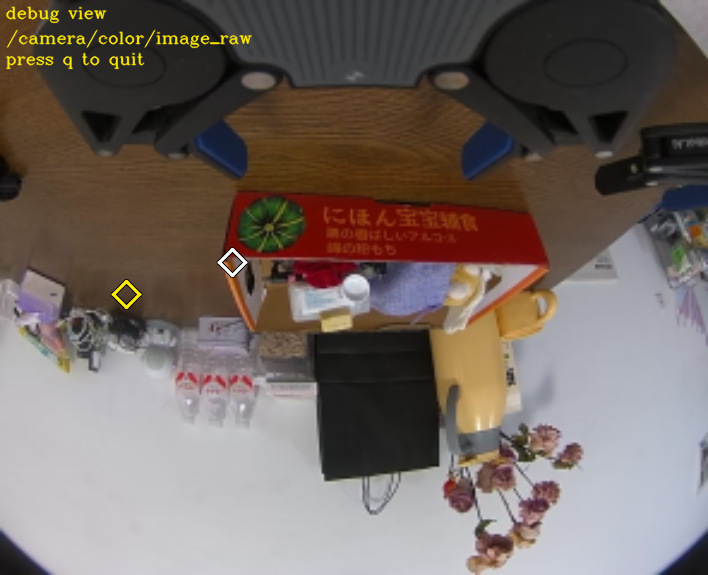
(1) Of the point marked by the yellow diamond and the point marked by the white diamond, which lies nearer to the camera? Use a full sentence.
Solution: Of the two, the point marked by the yellow diamond and the point marked by the white diamond, the one nearest the camera is the point marked by the white diamond.
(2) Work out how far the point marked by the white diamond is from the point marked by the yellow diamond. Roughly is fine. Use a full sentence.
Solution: The direct distance between the point marked by the white diamond and the point marked by the yellow diamond works out to 39 centimeters.
